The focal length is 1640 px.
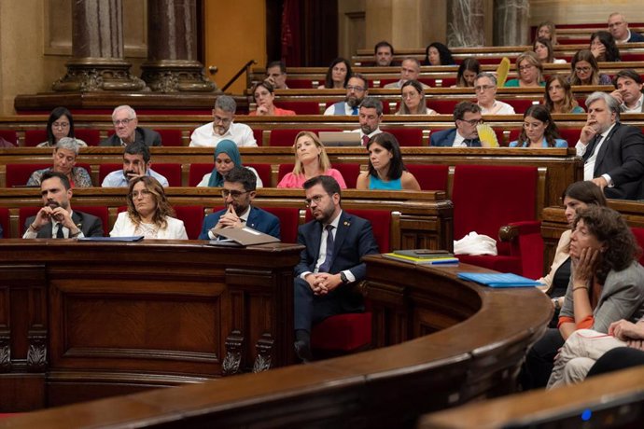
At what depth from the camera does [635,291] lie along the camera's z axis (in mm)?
5461

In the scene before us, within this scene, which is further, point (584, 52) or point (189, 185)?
point (584, 52)

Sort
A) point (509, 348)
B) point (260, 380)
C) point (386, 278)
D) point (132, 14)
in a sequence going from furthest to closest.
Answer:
1. point (132, 14)
2. point (386, 278)
3. point (509, 348)
4. point (260, 380)

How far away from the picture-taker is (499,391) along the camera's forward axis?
3.70m

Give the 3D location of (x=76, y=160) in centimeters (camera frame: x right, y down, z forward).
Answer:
(-151, -33, 1013)

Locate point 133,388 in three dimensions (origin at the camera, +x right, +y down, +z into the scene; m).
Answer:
(-0.79, 0.73, 6.89)

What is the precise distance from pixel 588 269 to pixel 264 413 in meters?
3.06

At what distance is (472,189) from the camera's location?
29.3 ft

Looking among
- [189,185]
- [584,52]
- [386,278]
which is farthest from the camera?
[584,52]

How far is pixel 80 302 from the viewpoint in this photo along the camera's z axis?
7.03 metres

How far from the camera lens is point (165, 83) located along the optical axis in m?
14.4

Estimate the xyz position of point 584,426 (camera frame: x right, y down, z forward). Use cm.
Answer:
(33, 27, 209)

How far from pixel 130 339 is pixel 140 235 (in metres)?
0.60

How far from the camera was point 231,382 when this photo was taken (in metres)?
2.95

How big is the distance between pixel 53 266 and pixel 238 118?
16.2 feet

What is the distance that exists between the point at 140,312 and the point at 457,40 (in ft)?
44.3

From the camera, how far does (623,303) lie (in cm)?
546

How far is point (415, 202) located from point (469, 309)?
276cm

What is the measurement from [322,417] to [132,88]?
1101cm

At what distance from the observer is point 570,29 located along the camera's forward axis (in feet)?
74.5

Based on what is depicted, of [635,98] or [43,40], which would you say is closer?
[635,98]

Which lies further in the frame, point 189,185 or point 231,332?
point 189,185

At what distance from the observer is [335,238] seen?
757cm
